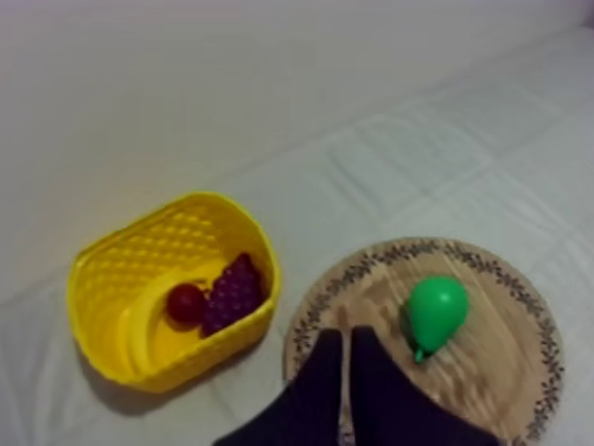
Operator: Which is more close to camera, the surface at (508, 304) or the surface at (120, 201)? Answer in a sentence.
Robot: The nearer to the camera, of the surface at (508, 304) and the surface at (120, 201), is the surface at (508, 304).
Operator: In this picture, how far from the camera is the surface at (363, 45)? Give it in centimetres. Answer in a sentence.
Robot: Relative to the camera, the surface at (363, 45) sits at a depth of 64.9 cm.
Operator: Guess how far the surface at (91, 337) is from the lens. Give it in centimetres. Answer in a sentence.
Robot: Looking through the camera, the surface at (91, 337) is about 46.5 cm away.
